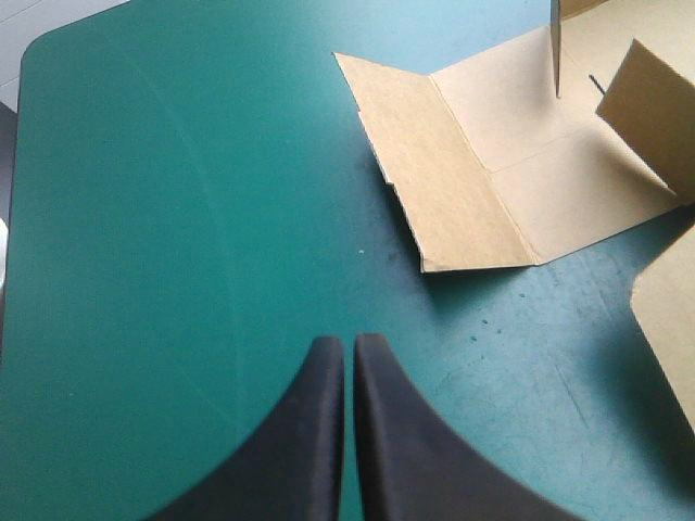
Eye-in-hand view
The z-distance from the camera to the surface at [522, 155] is 40 cm.
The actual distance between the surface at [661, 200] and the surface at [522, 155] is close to 9 cm.
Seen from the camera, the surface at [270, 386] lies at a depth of 37 cm.
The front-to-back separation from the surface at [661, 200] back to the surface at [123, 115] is 15 cm.
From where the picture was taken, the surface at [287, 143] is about 45 cm away.
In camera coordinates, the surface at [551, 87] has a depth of 41 cm.
